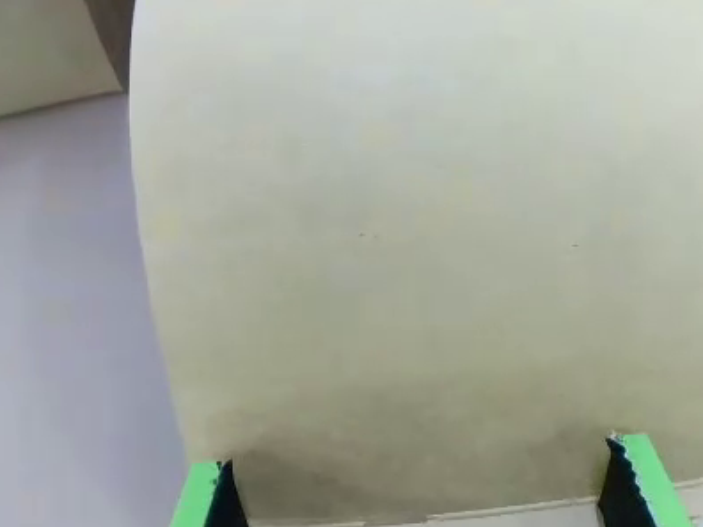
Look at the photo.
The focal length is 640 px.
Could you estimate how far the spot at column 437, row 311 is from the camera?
The spot at column 437, row 311 sits about 12.7 centimetres away.
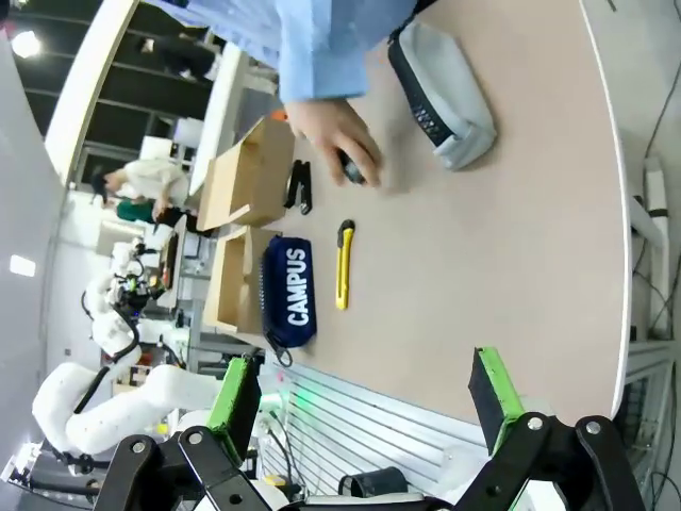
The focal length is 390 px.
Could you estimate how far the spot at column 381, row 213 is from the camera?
The spot at column 381, row 213 sits about 57.6 centimetres away.
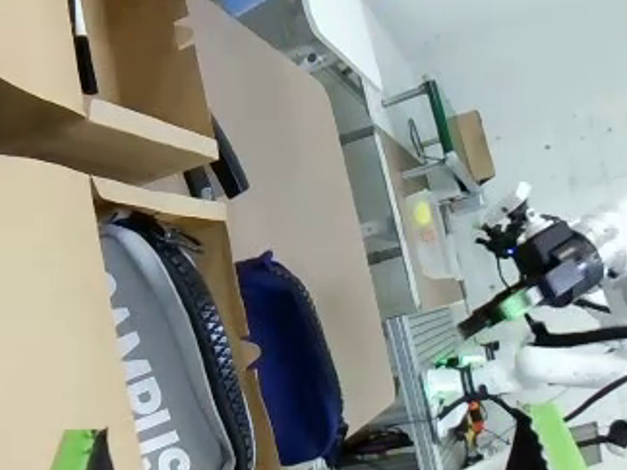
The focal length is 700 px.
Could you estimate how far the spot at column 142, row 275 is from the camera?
The spot at column 142, row 275 sits about 43.5 centimetres away.
